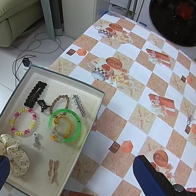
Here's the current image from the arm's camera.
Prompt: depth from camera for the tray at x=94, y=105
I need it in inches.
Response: about 14.7in

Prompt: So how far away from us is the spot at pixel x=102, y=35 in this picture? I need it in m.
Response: about 0.484m

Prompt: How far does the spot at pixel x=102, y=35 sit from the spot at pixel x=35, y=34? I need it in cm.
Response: about 98.3cm

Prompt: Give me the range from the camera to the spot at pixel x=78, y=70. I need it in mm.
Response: about 412mm

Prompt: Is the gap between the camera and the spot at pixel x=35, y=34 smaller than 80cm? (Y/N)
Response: N

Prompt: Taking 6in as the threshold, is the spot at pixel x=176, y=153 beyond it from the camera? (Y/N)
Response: Y

